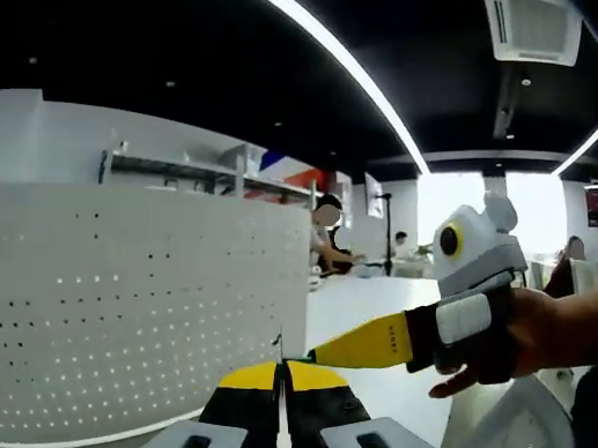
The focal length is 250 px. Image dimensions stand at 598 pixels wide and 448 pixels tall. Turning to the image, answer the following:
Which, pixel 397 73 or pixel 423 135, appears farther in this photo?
pixel 423 135

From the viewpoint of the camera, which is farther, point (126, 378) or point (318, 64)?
point (318, 64)

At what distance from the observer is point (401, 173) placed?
5.228m

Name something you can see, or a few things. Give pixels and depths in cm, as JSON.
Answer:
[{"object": "pegboard", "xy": [111, 299], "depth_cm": 22.9}]

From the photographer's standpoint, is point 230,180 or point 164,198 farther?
point 230,180

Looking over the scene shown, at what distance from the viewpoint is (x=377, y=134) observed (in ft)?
12.584

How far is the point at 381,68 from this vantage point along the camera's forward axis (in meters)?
2.276

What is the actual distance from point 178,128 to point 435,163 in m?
4.899

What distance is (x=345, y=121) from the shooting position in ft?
11.207

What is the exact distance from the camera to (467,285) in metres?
0.150

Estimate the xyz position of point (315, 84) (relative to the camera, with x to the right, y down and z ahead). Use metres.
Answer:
(0.218, -1.636, 2.552)

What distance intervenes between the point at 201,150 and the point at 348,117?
2.110 m

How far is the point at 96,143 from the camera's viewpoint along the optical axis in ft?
6.201

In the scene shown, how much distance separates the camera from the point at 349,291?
4.548ft

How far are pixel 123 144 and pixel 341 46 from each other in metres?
2.075

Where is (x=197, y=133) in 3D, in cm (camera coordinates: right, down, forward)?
(-131.6, -123.4, 291.1)

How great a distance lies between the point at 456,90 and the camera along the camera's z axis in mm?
2369

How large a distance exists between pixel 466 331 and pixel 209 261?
13.35 inches
